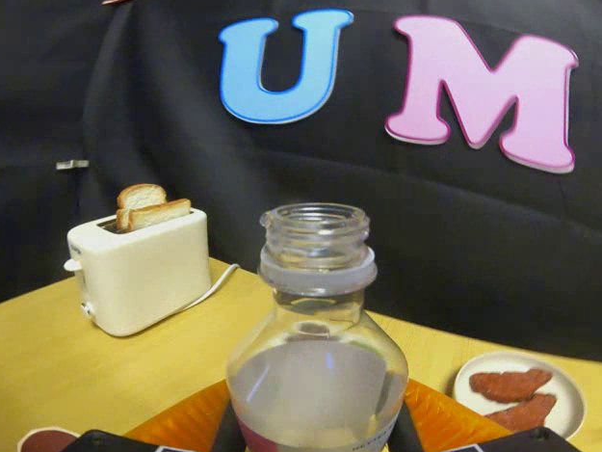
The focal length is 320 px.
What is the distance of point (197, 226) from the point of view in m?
0.47

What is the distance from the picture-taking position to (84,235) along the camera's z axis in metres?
0.36

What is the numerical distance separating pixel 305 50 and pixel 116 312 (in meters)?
0.63

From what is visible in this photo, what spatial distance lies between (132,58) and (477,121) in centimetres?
99.0

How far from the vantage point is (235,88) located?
2.091ft

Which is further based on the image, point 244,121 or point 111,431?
point 244,121

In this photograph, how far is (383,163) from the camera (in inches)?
21.31

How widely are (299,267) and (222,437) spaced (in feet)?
0.25

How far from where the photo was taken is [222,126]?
67.4 centimetres

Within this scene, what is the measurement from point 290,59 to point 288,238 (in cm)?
62.6

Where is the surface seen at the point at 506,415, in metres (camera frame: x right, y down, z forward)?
(0.228, 0.240, 0.234)

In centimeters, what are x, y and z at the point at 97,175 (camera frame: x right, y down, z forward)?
(-67.2, -20.3, 87.8)

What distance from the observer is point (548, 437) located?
5.1cm

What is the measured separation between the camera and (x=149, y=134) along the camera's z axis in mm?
782

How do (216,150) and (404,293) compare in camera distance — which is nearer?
(404,293)

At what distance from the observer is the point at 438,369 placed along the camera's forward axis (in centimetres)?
34.6

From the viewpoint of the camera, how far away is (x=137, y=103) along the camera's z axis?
2.595 ft

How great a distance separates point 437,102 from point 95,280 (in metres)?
0.61

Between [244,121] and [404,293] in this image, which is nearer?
[404,293]

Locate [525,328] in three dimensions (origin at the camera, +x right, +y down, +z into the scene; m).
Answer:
(0.437, 0.221, 0.472)

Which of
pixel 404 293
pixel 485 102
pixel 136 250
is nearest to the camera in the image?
pixel 136 250

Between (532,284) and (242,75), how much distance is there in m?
0.77

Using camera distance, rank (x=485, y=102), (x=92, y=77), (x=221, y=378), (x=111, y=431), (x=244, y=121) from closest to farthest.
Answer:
(x=111, y=431), (x=221, y=378), (x=485, y=102), (x=244, y=121), (x=92, y=77)
